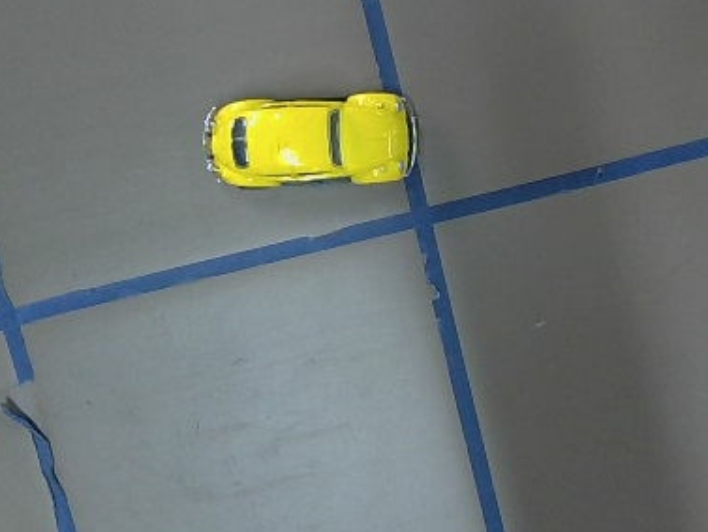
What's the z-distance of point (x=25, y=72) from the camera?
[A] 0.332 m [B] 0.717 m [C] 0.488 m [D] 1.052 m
C
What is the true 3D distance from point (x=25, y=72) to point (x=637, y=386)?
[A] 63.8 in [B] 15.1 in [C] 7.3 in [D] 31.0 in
B
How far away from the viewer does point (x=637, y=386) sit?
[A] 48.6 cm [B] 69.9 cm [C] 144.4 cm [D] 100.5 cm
A
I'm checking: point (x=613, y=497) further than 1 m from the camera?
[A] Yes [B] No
B
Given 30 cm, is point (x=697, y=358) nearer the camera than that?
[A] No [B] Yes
A
